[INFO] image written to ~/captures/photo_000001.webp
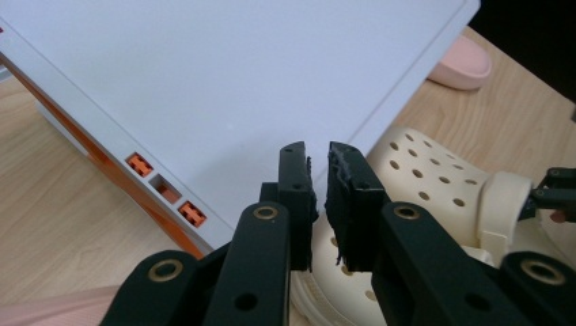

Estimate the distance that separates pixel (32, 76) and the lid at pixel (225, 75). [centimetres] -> roughly 7.1 centimetres
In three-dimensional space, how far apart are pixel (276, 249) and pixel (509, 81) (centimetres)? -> roughly 55.1 centimetres
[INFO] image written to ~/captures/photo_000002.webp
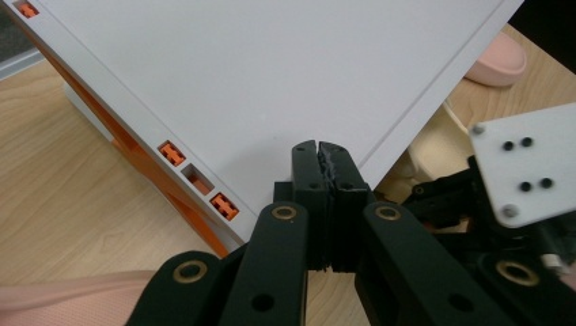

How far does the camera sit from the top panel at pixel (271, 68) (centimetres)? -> roughly 12.5 centimetres
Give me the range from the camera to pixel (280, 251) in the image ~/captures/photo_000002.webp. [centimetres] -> roughly 6.0 centimetres
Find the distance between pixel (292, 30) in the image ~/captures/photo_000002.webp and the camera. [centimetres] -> roughly 13.6 centimetres
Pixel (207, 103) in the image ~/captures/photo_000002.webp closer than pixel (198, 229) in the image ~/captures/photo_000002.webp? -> yes
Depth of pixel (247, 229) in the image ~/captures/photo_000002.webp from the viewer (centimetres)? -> roughly 9.6 centimetres
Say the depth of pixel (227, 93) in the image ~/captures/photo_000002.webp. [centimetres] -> roughly 11.7 centimetres
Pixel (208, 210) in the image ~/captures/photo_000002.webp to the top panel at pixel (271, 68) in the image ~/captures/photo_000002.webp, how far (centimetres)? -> roughly 6.5 centimetres
